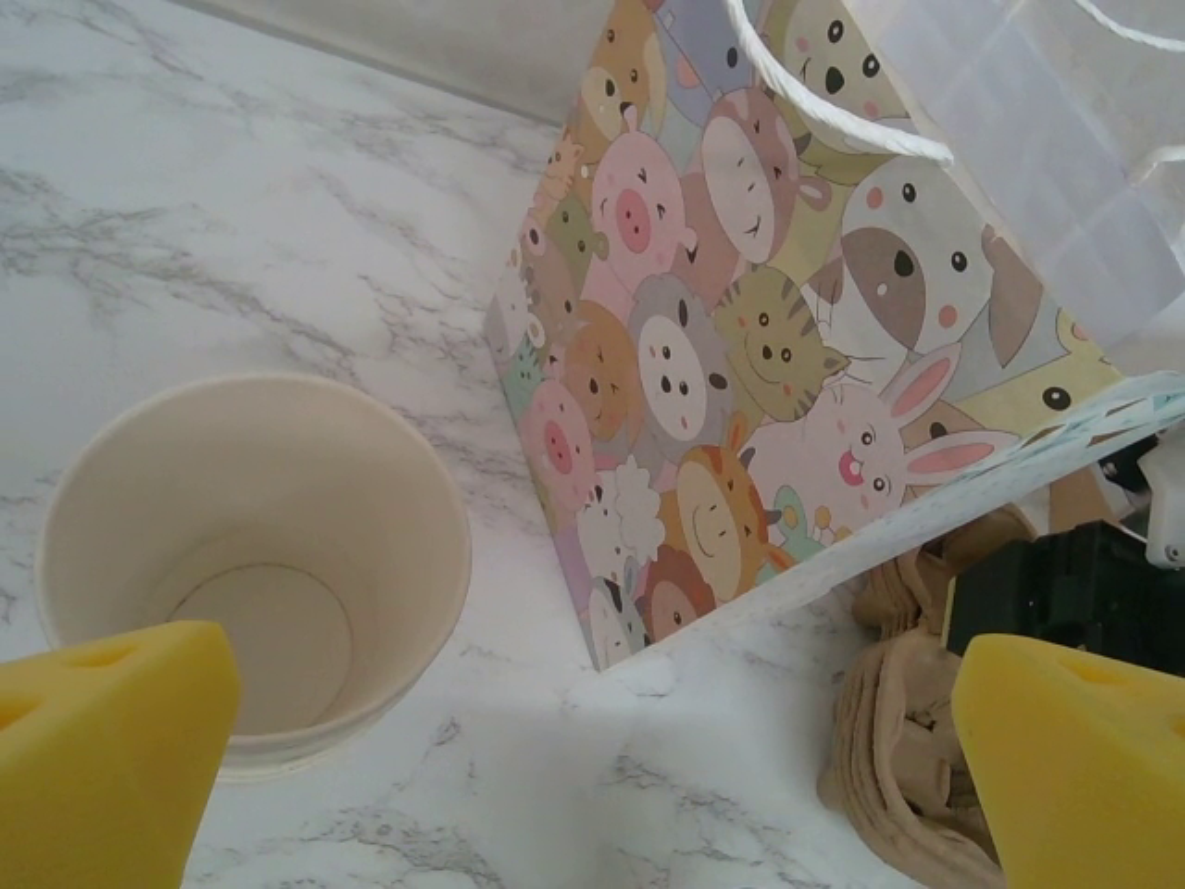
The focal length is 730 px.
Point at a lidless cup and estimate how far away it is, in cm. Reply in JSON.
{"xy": [260, 556], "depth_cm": 24.6}
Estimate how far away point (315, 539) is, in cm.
23.5
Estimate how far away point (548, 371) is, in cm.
36.5
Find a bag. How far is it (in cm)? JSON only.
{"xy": [741, 371], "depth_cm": 24.1}
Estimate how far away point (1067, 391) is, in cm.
15.0
